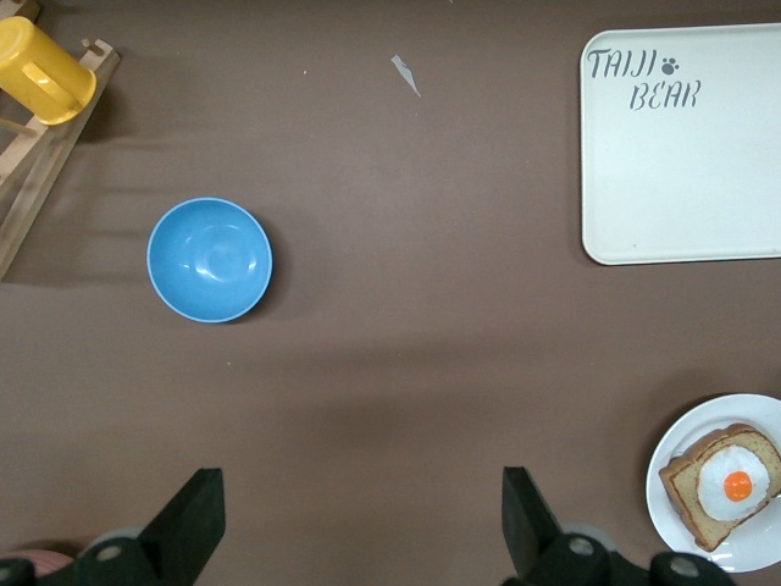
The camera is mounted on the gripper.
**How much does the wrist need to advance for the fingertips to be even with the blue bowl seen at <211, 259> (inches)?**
~15.2 in

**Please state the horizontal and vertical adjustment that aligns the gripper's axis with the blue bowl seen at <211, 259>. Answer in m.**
0.201 m left and 0.074 m up

